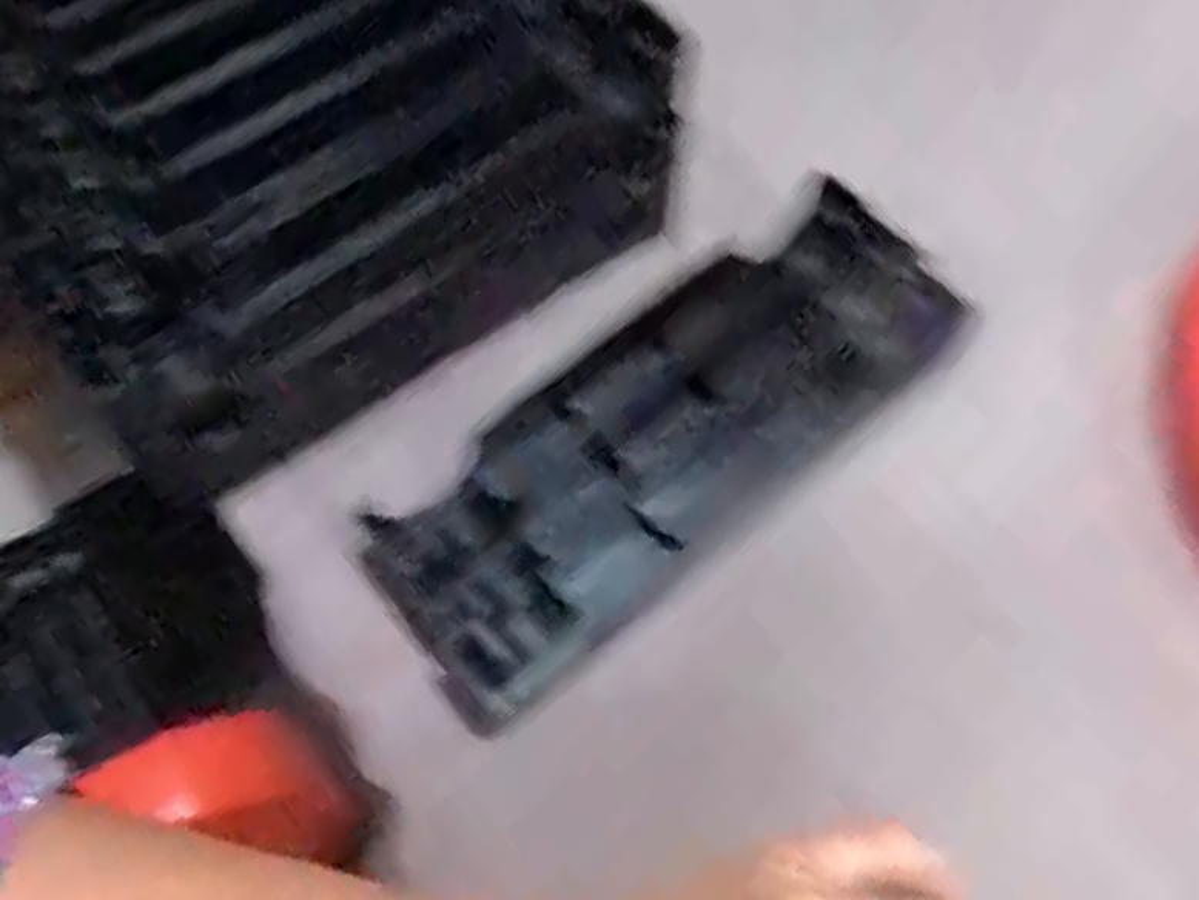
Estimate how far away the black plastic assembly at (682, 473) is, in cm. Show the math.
Opposite edges: (412, 635), (913, 246)
Real size ≈ 20.0 cm
Size in pixels = sqrt((913 - 412)^2 + (635 - 246)^2) = 634 px
Focal length ≈ 1130 px
Distance from the camera = focal length * real size / size in pixels = 1130 * 20.0 / 634 = 35.6 cm
